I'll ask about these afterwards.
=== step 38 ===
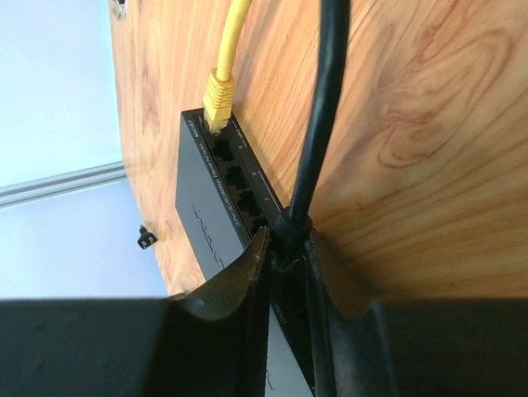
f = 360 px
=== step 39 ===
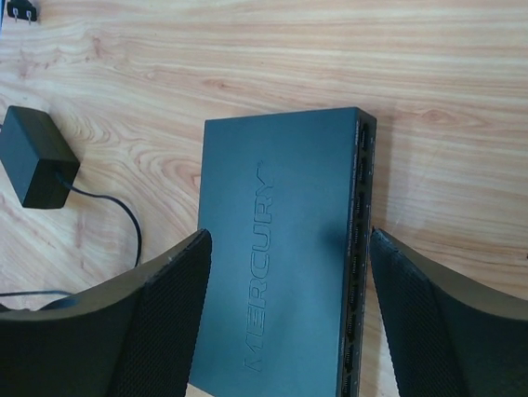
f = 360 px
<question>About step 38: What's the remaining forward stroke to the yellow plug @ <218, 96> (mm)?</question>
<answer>Approximately 57 millimetres.</answer>
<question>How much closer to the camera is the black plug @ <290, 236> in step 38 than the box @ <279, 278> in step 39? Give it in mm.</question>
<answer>50 millimetres.</answer>
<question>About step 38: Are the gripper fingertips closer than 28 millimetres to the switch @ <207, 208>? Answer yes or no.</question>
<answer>No.</answer>
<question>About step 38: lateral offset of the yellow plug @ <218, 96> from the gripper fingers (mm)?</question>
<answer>32 millimetres to the left.</answer>
